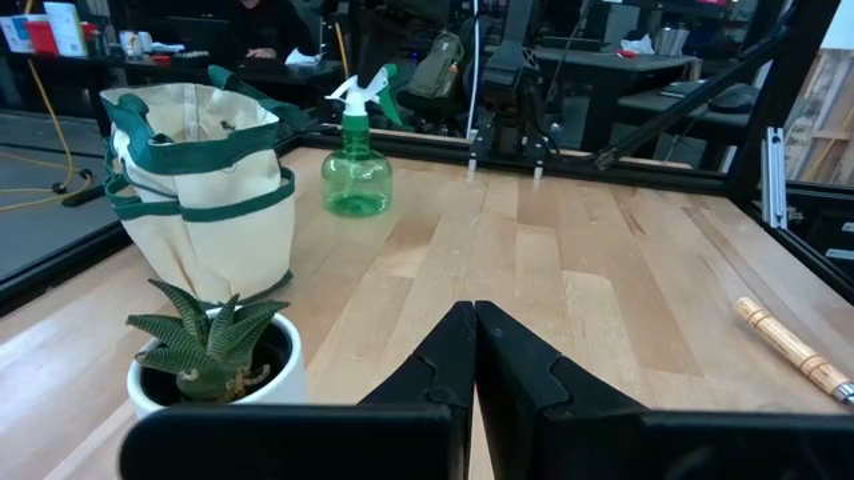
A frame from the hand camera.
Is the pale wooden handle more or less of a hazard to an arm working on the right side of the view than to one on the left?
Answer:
More
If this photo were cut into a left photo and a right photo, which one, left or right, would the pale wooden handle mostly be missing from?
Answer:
Left
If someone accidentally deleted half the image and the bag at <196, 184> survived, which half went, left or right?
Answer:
Right
